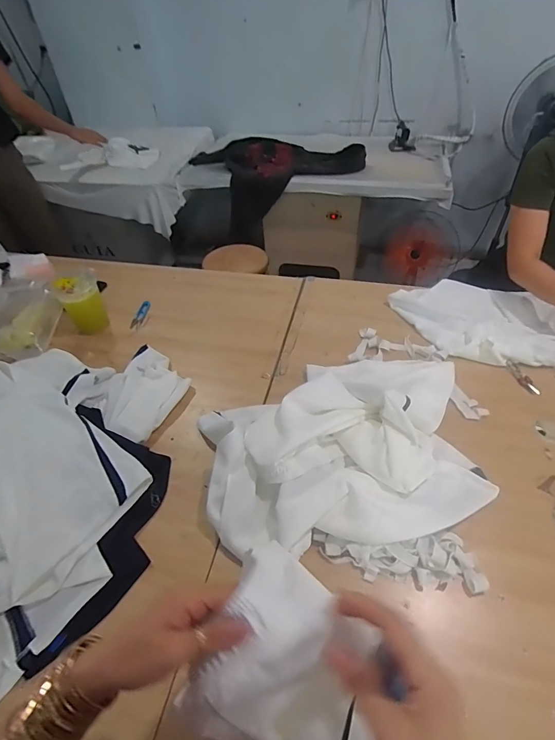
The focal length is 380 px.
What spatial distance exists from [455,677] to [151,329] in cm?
99.2

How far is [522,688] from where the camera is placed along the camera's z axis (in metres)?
0.491

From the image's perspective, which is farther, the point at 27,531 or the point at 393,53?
the point at 393,53

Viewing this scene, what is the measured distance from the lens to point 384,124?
2.128 metres

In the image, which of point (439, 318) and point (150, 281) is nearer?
point (439, 318)

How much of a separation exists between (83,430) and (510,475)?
0.805m

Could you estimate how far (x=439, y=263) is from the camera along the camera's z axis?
2078 mm

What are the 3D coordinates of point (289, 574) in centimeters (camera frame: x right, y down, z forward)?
(1.6, 26.8, 49.1)

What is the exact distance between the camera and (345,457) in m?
0.723

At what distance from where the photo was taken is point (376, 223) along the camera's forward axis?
2.377m

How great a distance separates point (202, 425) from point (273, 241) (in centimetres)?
160.6

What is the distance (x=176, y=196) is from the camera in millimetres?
1878

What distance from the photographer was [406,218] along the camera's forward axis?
235.7 cm

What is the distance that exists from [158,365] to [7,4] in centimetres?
224.1

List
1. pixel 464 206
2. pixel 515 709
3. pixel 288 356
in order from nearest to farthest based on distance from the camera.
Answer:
pixel 515 709, pixel 288 356, pixel 464 206

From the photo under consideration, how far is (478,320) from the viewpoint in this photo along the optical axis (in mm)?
991

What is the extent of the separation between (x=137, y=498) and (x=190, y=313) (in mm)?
595

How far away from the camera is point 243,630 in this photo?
0.928 feet

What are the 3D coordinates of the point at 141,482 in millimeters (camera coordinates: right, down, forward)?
(-251, 208, 699)

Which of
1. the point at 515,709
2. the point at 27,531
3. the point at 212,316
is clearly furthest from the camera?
the point at 212,316

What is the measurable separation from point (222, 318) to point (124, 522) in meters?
0.613

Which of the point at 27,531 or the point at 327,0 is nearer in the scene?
the point at 27,531

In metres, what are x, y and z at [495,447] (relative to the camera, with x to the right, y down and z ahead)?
(0.435, 0.155, 0.749)
